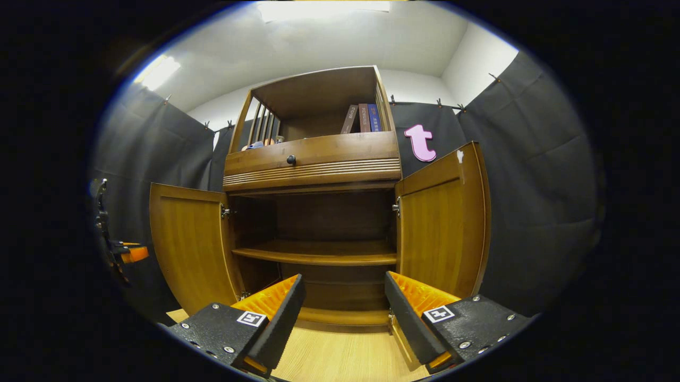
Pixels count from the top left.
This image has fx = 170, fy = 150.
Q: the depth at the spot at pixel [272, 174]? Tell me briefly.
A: Looks like 43 centimetres.
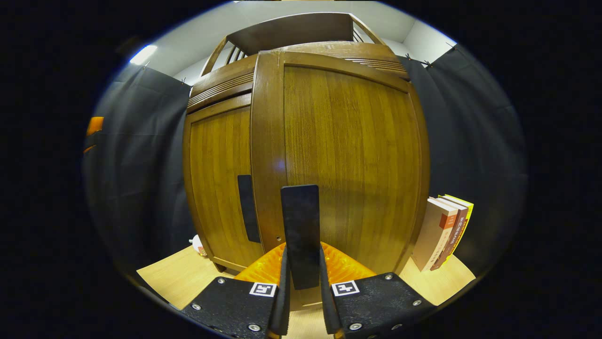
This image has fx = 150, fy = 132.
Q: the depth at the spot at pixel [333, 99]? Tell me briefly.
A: Looks like 15 centimetres.
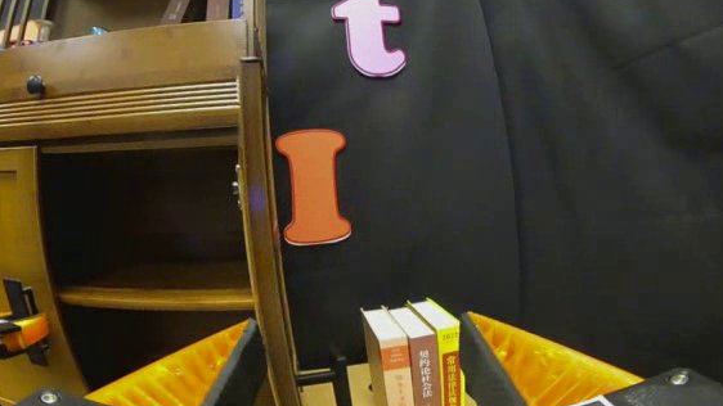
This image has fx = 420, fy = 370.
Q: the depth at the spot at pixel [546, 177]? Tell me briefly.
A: Looks like 88 centimetres.
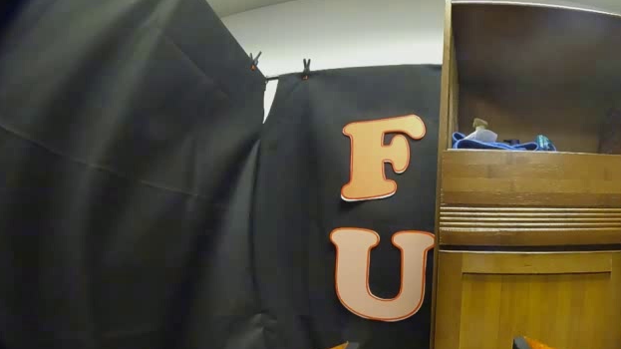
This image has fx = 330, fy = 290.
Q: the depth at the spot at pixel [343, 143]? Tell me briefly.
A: Looks like 107 centimetres.
